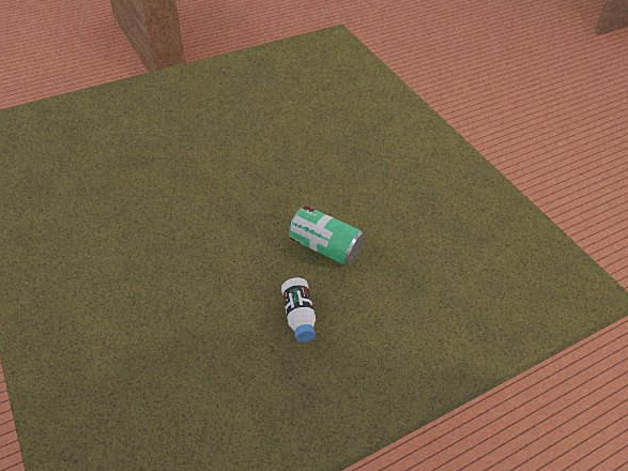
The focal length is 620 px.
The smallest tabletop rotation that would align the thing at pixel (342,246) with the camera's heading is 59 deg.
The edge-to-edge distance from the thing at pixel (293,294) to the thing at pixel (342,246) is 6.9 centimetres.
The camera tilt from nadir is 42 deg.
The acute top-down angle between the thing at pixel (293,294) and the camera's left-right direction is 79 deg.
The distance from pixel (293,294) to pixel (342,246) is 12.3 centimetres.
